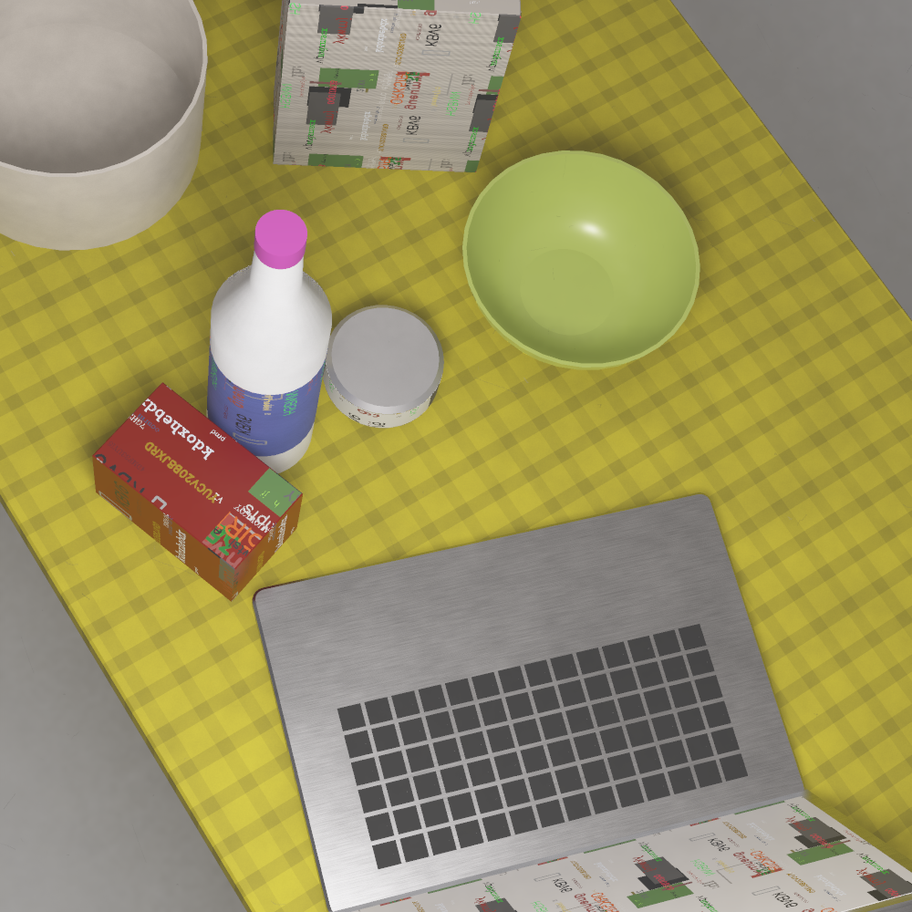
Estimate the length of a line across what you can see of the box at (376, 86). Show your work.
True size ≈ 15.9 cm
Edges: (274, 86), (500, 86)
Size in pixels = 500 - 274 = 226 px
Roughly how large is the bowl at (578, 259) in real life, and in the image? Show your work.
True size ≈ 16.9 cm
Edges: (473, 295), (688, 223)
Size in pixels = sqrt((688 - 473)^2 + (295 - 223)^2) = 227 px
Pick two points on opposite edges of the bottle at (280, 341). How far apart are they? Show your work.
True size ≈ 7.3 cm
Edges: (210, 329), (326, 349)
Size in pixels = sqrt((326 - 210)^2 + (349 - 329)^2) = 118 px
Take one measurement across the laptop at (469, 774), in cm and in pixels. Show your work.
True size ≈ 33.9 cm
Edges: (302, 811), (779, 707)
Size in pixels = sqrt((779 - 302)^2 + (811 - 707)^2) = 488 px
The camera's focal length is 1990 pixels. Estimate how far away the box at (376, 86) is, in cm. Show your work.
Distance from the camera = focal length * true size / size in pixels = 1990 * 15.9 / 226 = 140.0 cm
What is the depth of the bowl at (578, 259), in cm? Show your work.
Distance from the camera = focal length * true size / size in pixels = 1990 * 16.9 / 227 = 148.2 cm
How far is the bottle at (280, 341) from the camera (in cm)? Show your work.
Distance from the camera = focal length * true size / size in pixels = 1990 * 7.3 / 118 = 123.1 cm
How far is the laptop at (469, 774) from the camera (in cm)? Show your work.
Distance from the camera = focal length * true size / size in pixels = 1990 * 33.9 / 488 = 138.2 cm
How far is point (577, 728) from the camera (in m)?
1.363
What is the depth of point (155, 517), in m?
1.337
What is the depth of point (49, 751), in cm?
211.2
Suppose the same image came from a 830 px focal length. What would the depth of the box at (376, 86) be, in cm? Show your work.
Distance from the camera = focal length * true size / size in pixels = 830 * 15.9 / 226 = 58.4 cm
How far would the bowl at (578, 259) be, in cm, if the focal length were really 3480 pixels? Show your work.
Distance from the camera = focal length * true size / size in pixels = 3480 * 16.9 / 227 = 259.1 cm
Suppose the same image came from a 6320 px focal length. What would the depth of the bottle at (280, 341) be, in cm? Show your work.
Distance from the camera = focal length * true size / size in pixels = 6320 * 7.3 / 118 = 391.0 cm
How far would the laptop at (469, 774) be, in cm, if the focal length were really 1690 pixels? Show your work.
Distance from the camera = focal length * true size / size in pixels = 1690 * 33.9 / 488 = 117.4 cm
